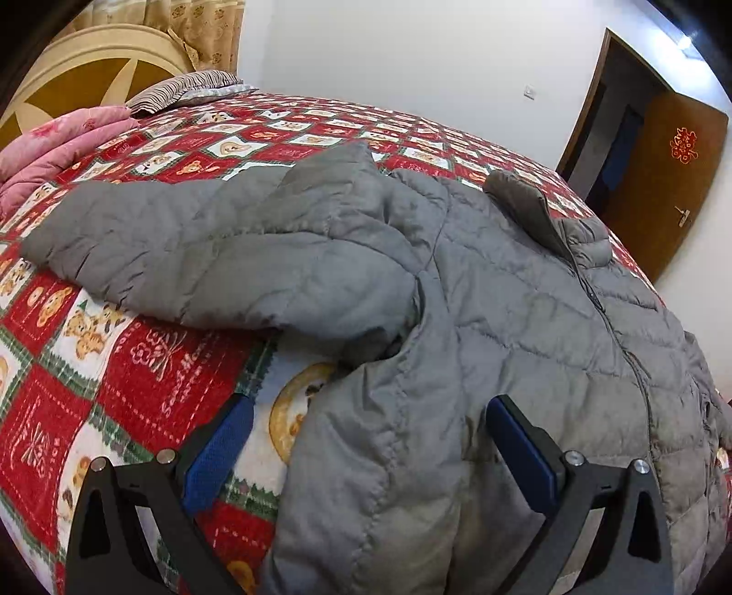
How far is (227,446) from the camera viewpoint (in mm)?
81

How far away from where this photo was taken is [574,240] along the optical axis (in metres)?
0.270

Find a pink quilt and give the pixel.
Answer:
[61, 150]

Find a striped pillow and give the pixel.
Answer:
(183, 89)

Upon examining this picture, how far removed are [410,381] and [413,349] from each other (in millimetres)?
14

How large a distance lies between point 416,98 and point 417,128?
1.353m

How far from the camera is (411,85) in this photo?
1515mm

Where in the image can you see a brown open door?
(664, 183)

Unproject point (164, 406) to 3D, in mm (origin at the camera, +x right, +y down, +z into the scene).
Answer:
(-90, 41, 95)

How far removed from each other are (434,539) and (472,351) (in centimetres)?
8.5

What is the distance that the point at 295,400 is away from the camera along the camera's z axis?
0.373 feet

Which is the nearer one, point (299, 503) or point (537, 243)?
point (299, 503)

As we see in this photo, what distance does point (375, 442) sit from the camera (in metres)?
0.088

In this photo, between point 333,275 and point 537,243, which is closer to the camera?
point 333,275

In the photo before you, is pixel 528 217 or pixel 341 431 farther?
pixel 528 217

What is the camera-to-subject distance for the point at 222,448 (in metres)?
0.078

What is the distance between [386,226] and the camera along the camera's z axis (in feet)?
0.441

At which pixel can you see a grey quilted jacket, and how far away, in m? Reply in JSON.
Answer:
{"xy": [503, 298], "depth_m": 0.158}

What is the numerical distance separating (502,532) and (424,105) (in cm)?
223.5

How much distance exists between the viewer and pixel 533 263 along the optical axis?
0.201m

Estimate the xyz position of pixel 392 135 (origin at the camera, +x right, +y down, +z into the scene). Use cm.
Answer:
(5.3, -39.5, 53.7)
